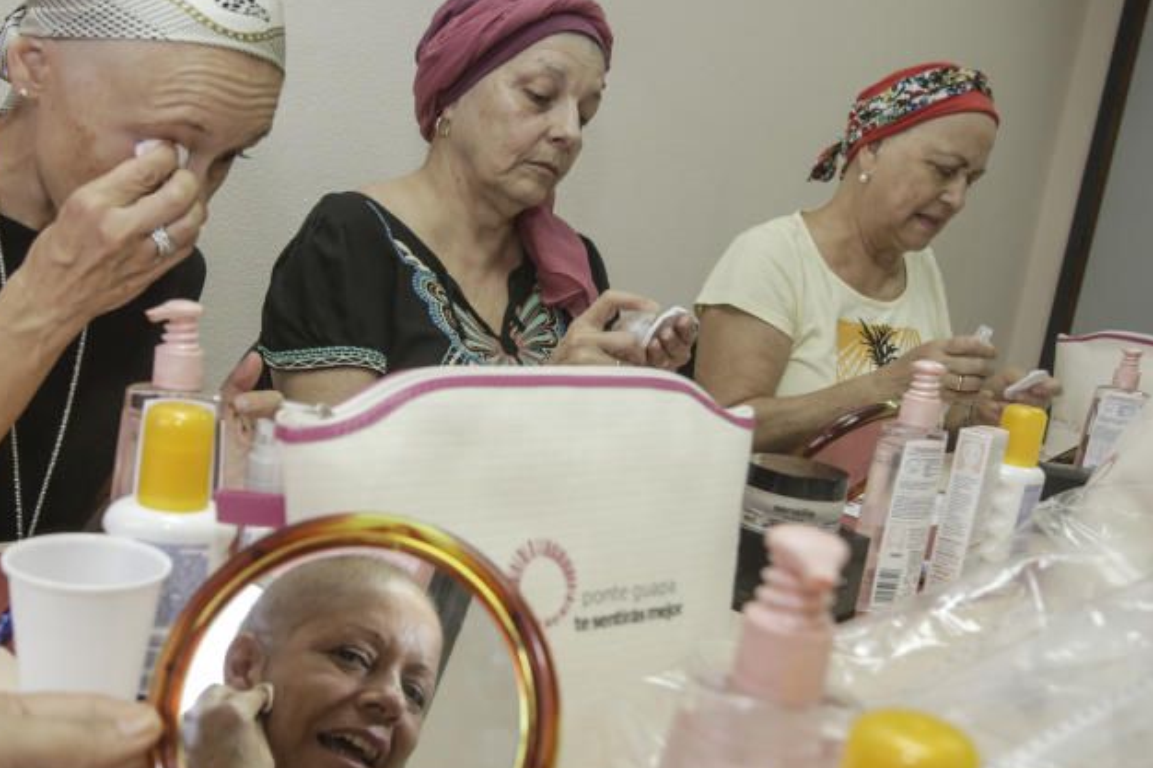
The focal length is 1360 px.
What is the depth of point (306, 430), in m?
0.588
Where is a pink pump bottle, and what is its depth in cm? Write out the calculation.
Position in the image: (903, 492)
Opposite edges: (881, 606), (929, 361)
Size in the image = √((929 - 881)² + (606 - 361)²) = 250 px
Actual size ≈ 16.7 cm
Distance = focal length × actual size / size in the image = 1360 × 16.7 / 250 = 90.8 cm
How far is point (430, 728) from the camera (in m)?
0.575
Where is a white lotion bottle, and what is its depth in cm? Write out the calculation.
Position in the image: (174, 503)
Opposite edges: (144, 695), (177, 400)
Size in the image = √((177 - 144)² + (695 - 400)²) = 297 px
Actual size ≈ 13.5 cm
Distance = focal length × actual size / size in the image = 1360 × 13.5 / 297 = 61.8 cm
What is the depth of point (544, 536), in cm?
65.3
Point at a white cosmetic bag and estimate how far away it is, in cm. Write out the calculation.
Position in the image: (553, 507)
Opposite edges: (284, 407), (730, 599)
Size in the image = √((730 - 284)² + (599 - 407)²) = 486 px
Actual size ≈ 23.6 cm
Distance = focal length × actual size / size in the image = 1360 × 23.6 / 486 = 66.0 cm
